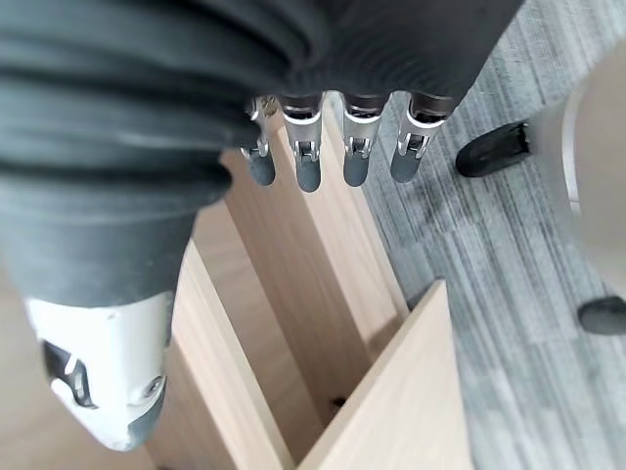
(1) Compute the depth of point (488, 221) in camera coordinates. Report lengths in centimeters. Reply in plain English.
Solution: The distance from the camera to point (488, 221) comes out to 56.9cm.
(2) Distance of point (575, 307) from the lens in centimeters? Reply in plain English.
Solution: Point (575, 307) lies at roughly 53.2cm from the camera.
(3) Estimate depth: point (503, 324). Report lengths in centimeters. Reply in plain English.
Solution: Point (503, 324) sits 59.8cm from the camera.
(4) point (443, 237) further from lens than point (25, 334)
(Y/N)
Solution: Y
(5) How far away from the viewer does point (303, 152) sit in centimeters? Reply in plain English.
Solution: Point (303, 152) is at a depth of 16.5cm.
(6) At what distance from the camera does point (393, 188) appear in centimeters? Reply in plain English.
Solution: From the viewpoint of this photo, point (393, 188) is 64.4cm away.
